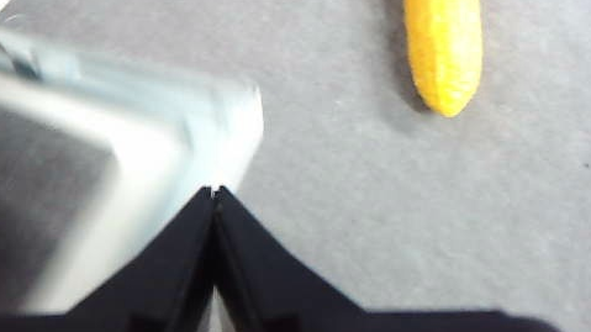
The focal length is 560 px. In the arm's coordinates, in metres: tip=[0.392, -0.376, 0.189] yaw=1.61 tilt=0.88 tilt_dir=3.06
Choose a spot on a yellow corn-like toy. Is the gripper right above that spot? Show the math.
Yellow corn-like toy: at (441, 16)
Spot straight below the gripper: (165, 325)
Gap right in the picture ≈ 0.157 m
Gap up in the picture ≈ 0.172 m
Picture right, in the arm's axes = (cos(yaw), sin(yaw)) = (cos(1.61), sin(1.61)) = (-0.039, 0.999)
Picture up, in the arm's axes = (-sin(yaw), cos(yaw)) = (-0.999, -0.039)
Move = gap right × picture right + gap up × picture up = 0.157 × (-0.039, 0.999) + 0.172 × (-0.999, -0.039) = (-0.178, 0.150) m
New position = tip + move = (0.392, -0.376) + (-0.178, 0.150) = (0.214, -0.226) m
Distance to move = √((-0.178)² + 0.150²) = 0.233 m
Lined up (within 0.02 m)? 0.233 ≥ 0.02, so no
